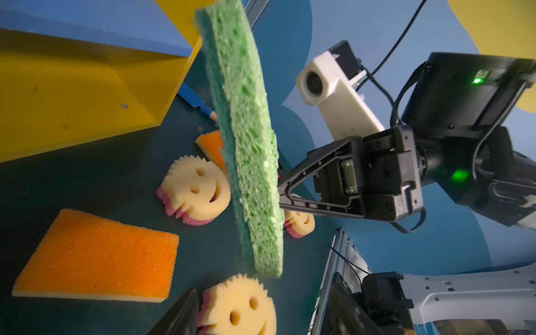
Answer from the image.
Dragging both straight at the camera, does the orange sponge at <99, 258> reach it after the green sponge at <233, 62>?
Answer:
yes
Rebuilding this photo as paper cutout layers, should the green sponge at <233, 62> be placed in front of the orange sponge at <99, 258>?
Answer:
yes
Tapping the orange sponge at <99, 258> on its left edge sends it which way, toward the centre or away from the centre of the image?
Answer:
toward the centre
If the picture were gradually cropped from its right side, which of the orange sponge at <99, 258> or the green sponge at <233, 62> would survive longer?
Answer:
the orange sponge
